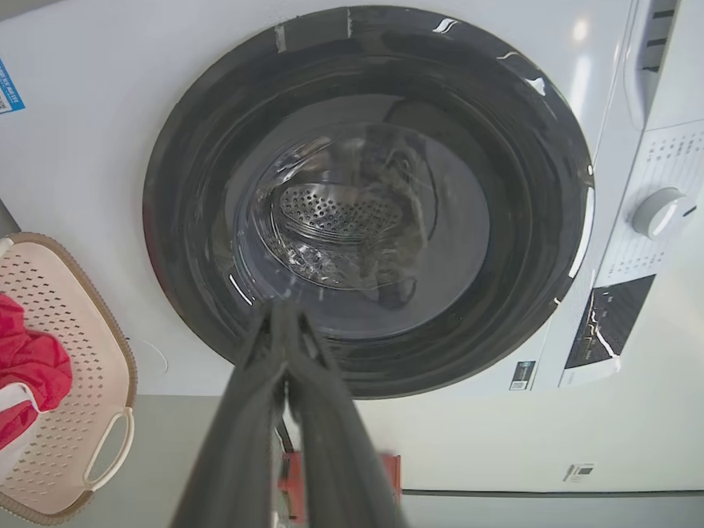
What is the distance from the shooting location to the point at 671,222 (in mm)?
455

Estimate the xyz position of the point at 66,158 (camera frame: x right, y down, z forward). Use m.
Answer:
(-0.331, -0.124, 0.407)

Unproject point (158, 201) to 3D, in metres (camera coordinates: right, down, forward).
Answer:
(-0.216, -0.070, 0.411)

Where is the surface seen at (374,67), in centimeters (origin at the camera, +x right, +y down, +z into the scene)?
(1.9, -17.0, 34.0)

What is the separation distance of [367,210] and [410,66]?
7.24 inches

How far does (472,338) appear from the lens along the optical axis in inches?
20.77

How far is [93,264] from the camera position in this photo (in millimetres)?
504

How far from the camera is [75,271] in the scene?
429 millimetres

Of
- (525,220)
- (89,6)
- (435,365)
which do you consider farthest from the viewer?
(435,365)

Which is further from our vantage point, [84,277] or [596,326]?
[596,326]

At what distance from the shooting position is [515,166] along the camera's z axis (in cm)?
39.8

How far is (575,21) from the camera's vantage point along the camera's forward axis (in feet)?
1.122

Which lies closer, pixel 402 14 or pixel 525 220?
pixel 402 14

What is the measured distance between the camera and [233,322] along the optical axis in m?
0.523

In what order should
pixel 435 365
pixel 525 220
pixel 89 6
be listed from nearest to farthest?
1. pixel 89 6
2. pixel 525 220
3. pixel 435 365

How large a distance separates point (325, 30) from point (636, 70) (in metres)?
0.274

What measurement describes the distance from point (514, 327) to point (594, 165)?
20.0 cm

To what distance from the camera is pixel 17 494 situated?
387mm

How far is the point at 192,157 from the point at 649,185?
469mm

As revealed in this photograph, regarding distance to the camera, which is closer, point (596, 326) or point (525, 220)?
point (525, 220)

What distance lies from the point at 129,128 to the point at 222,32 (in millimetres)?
147

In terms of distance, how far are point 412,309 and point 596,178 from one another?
0.824 feet

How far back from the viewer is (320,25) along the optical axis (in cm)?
32.3
